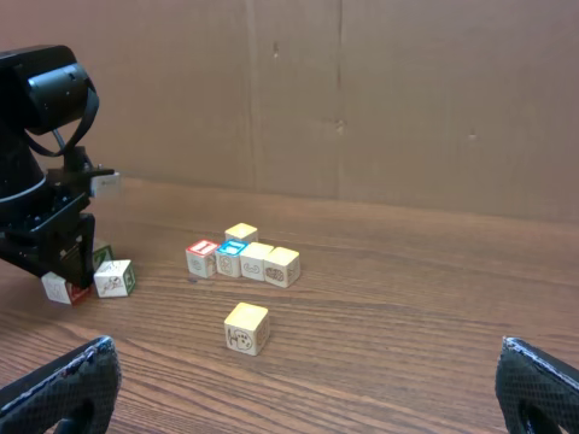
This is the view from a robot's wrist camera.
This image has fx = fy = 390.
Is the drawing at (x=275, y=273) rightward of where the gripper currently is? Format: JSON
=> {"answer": false}
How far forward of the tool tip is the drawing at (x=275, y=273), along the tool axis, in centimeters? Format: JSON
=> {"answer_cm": 29.3}
